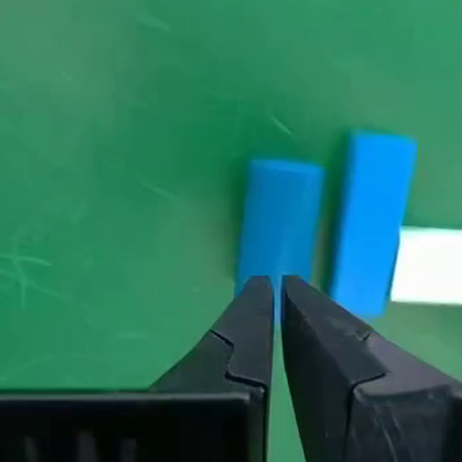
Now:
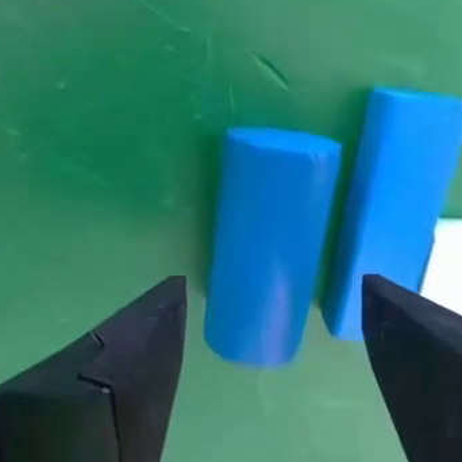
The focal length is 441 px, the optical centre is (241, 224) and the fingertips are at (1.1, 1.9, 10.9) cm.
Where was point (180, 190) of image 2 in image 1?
[220, 199]
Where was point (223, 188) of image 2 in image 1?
[247, 195]
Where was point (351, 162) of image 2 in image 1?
[339, 181]
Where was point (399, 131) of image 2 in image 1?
[367, 162]
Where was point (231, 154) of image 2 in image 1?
[254, 176]
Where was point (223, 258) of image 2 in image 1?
[247, 242]
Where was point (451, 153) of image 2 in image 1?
[406, 172]
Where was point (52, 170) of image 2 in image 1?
[136, 187]
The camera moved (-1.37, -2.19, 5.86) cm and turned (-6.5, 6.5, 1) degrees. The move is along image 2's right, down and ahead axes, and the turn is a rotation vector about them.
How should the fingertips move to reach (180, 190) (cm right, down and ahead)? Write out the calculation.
Same point in image 1: (220, 199)
Lens distortion: small
With the camera's turn undone = (220, 199) rotated by (6.5, -6.5, -1) degrees = (168, 148)
Parallax in y = 148 - 190 = -42 px
Pixels from centre = 148 - 224 = -76 px
Depth = (focal length * move down - pixels from centre * move ahead) / parallax = (441 * (-2.19) - (-76) * 5.86) / (-42) = (-965.79 - (-445.36)) / (-42) = -520.43 / (-42) = 12.4 cm
Right of the camera = (x - centre x) * depth / focal length = (180 - 241) * 12.4 / 441 = -1.7 cm
Down from the camera = (y - centre y) * depth / focal length = (190 - 224) * 12.4 / 441 = -1.0 cm
From the fingertips = (right, down, depth) - fingertips = (-1.7, -1.0, 12.4) - (1.1, 1.9, 10.9) = (-2.8, -2.9, 1.5) cm
If I closed now, would that point be between the fingertips? no
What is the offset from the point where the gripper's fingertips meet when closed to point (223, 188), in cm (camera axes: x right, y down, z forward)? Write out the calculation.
Same point in image 1: (247, 195)
Lens distortion: small
With the camera's turn undone = (247, 195) rotated by (6.5, -6.5, -1) degrees = (196, 144)
Parallax in y = 144 - 188 = -44 px
Pixels from centre = 144 - 224 = -80 px
Depth = (focal length * move down - pixels from centre * move ahead) / parallax = (441 * (-2.19) - (-80) * 5.86) / (-44) = (-965.79 - (-468.8)) / (-44) = -496.99 / (-44) = 11.3 cm
Right of the camera = (x - centre x) * depth / focal length = (223 - 241) * 11.3 / 441 = -0.5 cm
Down from the camera = (y - centre y) * depth / focal length = (188 - 224) * 11.3 / 441 = -0.9 cm
From the fingertips = (right, down, depth) - fingertips = (-0.5, -0.9, 11.3) - (1.1, 1.9, 10.9) = (-1.6, -2.8, 0.4) cm
If I closed now, would that point be between the fingertips? no
